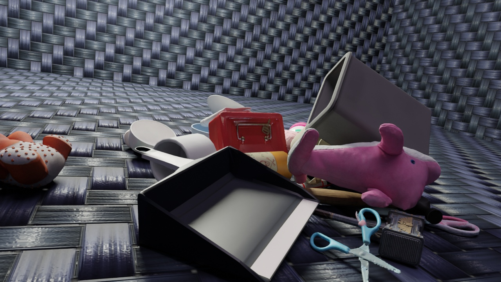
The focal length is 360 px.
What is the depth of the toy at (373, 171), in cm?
60.8
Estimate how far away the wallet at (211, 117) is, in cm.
84.5
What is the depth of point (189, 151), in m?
0.635
